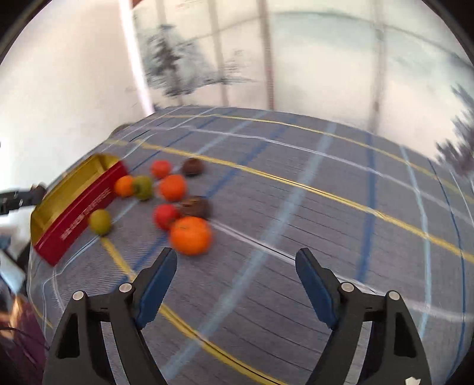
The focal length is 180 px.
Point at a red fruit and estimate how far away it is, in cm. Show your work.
Pixel: (165, 214)
Edges: (156, 225), (173, 205)
Size in pixels = sqrt((173 - 156)^2 + (225 - 205)^2) = 26 px
Actual size: about 3.0 cm
Depth = focal length * actual size / size in pixels = 180 * 3.0 / 26 = 20.8 cm
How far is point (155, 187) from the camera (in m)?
0.280
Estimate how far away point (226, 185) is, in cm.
26.0
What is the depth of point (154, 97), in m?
1.514
